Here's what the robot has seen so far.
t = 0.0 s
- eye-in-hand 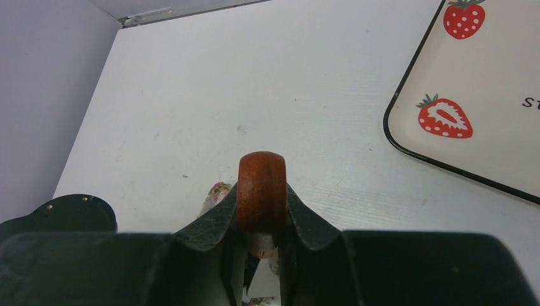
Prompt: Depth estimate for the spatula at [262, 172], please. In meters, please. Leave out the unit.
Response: 0.090

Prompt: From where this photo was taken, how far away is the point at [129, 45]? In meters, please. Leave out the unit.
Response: 0.696

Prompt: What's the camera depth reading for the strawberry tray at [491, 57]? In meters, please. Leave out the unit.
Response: 0.324

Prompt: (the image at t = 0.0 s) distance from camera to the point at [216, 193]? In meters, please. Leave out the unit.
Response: 0.438

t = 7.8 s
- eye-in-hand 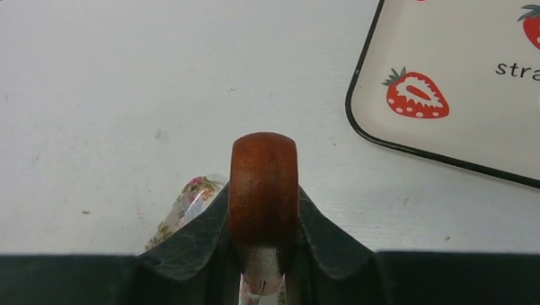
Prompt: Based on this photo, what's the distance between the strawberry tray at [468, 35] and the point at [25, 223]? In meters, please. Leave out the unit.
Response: 0.558

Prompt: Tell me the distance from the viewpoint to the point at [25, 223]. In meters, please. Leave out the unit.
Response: 0.496

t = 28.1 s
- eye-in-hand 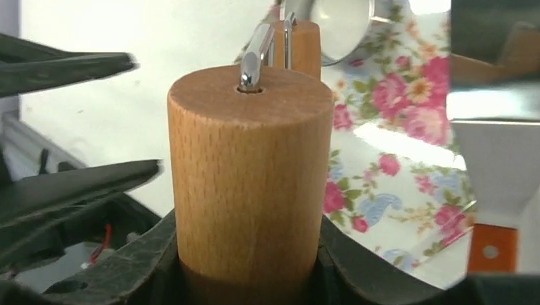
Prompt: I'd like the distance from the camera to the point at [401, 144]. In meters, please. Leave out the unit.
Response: 0.306

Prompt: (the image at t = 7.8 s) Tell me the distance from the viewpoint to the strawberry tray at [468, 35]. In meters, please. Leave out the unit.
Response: 0.372

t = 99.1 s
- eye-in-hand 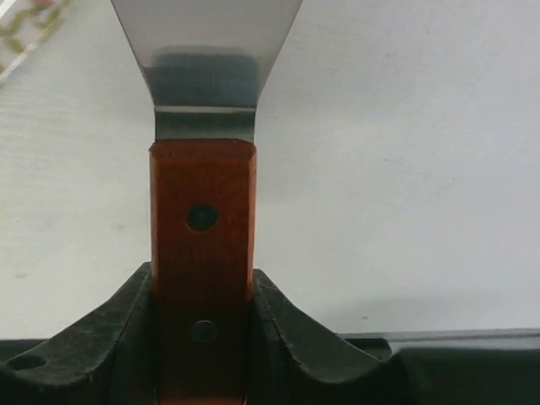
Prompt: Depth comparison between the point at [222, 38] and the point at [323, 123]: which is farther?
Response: point at [323, 123]

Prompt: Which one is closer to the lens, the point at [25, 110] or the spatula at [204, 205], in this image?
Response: spatula at [204, 205]

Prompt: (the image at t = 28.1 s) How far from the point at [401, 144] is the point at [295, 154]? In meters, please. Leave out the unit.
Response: 0.250

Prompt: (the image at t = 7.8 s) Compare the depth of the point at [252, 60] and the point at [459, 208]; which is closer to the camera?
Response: point at [459, 208]

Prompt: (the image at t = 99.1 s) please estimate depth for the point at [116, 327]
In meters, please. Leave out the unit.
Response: 0.087

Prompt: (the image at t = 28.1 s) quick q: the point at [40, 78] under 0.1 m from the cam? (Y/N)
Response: N

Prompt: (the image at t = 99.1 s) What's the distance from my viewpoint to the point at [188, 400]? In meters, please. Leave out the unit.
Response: 0.115

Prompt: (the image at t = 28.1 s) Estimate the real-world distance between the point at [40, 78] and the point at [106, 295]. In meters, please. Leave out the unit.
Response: 0.093

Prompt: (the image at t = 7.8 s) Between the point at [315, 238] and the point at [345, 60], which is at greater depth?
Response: point at [345, 60]

